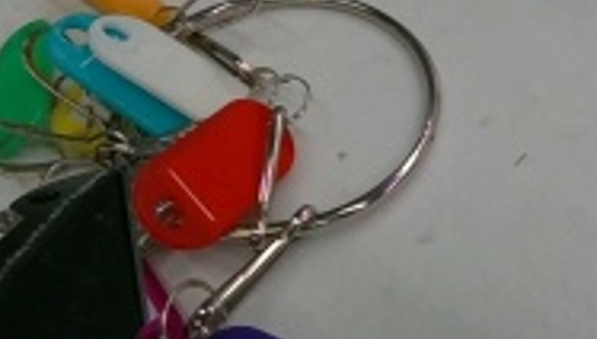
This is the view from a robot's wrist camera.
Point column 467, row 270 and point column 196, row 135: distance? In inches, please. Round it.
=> 3 inches
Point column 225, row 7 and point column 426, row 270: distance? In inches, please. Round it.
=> 4 inches
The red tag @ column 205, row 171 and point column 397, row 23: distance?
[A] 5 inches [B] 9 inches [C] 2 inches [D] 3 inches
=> [D]
